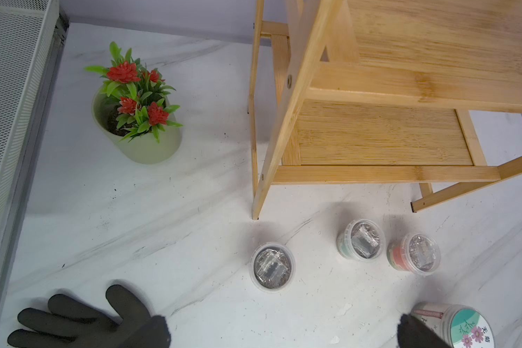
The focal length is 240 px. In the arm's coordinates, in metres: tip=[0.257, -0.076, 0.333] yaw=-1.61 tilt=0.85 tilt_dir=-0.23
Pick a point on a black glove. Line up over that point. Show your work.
Black glove: pixel (76, 334)
Spot straight below the gripper: (246, 299)
Gap right in the picture ≈ -0.224 m
Gap up in the picture ≈ -0.039 m
Picture right, in the arm's axes = (cos(yaw), sin(yaw)) = (cos(-1.61), sin(-1.61)) = (-0.039, -0.999)
Picture up, in the arm's axes = (-sin(yaw), cos(yaw)) = (0.999, -0.039)
Move = gap right · picture right + gap up · picture up = -0.224 · (-0.039, -0.999) + (-0.039) · (0.999, -0.039) = (-0.030, 0.225) m
Target = tip + move = (0.257, -0.076) + (-0.030, 0.225) = (0.227, 0.149) m
Length of the move = √((-0.030)² + 0.225²) = 0.227 m
Already lined up (within 0.02 m)? 0.227 ≥ 0.02, so no
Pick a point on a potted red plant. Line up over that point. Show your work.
Potted red plant: pixel (132, 110)
Spot straight below the gripper: (246, 299)
Gap right in the picture ≈ -0.170 m
Gap up in the picture ≈ 0.226 m
Picture right, in the arm's axes = (cos(yaw), sin(yaw)) = (cos(-1.61), sin(-1.61)) = (-0.039, -0.999)
Picture up, in the arm's axes = (-sin(yaw), cos(yaw)) = (0.999, -0.039)
Move = gap right · picture right + gap up · picture up = -0.170 · (-0.039, -0.999) + 0.226 · (0.999, -0.039) = (0.232, 0.161) m
Target = tip + move = (0.257, -0.076) + (0.232, 0.161) = (0.489, 0.085) m
Length of the move = √(0.232² + 0.161²) = 0.282 m
Already lined up (within 0.02 m)? 0.282 ≥ 0.02, so no
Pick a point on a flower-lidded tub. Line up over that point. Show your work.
Flower-lidded tub: pixel (457, 323)
Spot straight below the gripper: (246, 299)
Gap right in the picture ≈ 0.316 m
Gap up in the picture ≈ -0.033 m
Picture right, in the arm's axes = (cos(yaw), sin(yaw)) = (cos(-1.61), sin(-1.61)) = (-0.039, -0.999)
Picture up, in the arm's axes = (-sin(yaw), cos(yaw)) = (0.999, -0.039)
Move = gap right · picture right + gap up · picture up = 0.316 · (-0.039, -0.999) + (-0.033) · (0.999, -0.039) = (-0.045, -0.314) m
Target = tip + move = (0.257, -0.076) + (-0.045, -0.314) = (0.212, -0.390) m
Length of the move = √((-0.045)² + (-0.314)²) = 0.317 m
Already lined up (within 0.02 m)? 0.317 ≥ 0.02, so no
